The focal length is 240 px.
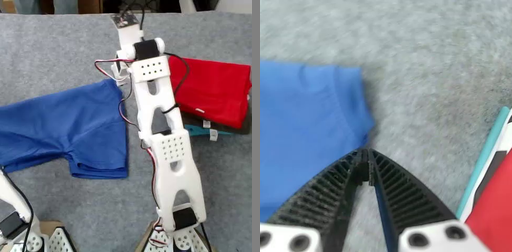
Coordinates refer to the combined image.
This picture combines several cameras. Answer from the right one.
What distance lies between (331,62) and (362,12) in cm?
4.4

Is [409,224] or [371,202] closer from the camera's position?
[409,224]

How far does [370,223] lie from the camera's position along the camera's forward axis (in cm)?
20.9

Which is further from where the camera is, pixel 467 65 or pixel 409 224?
pixel 467 65

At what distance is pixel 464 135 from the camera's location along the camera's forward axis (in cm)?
19.5

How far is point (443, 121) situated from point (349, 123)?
0.076m

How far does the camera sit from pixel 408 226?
0.272 ft

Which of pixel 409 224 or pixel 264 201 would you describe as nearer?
pixel 409 224

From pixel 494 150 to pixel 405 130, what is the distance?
0.067m

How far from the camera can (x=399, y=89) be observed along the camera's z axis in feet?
0.621

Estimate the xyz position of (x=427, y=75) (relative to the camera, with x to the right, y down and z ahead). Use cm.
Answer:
(3.2, -4.0, 18.7)

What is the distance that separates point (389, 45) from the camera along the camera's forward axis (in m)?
0.184

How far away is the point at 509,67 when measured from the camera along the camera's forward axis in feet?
0.608

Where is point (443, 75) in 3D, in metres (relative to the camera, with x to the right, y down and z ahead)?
(0.045, -0.040, 0.187)

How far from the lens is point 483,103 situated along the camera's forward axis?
19.0 centimetres

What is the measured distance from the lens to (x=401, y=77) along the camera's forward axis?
7.39 inches

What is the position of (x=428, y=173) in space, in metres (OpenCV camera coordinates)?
(0.036, 0.039, 0.200)

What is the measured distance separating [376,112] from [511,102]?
106 mm

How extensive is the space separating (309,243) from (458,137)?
150mm

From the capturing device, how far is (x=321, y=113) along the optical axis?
193 mm

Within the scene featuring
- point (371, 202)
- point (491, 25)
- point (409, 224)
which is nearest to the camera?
point (409, 224)

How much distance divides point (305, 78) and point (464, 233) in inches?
6.32

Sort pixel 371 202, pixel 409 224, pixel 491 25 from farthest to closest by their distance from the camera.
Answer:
pixel 371 202 > pixel 491 25 > pixel 409 224
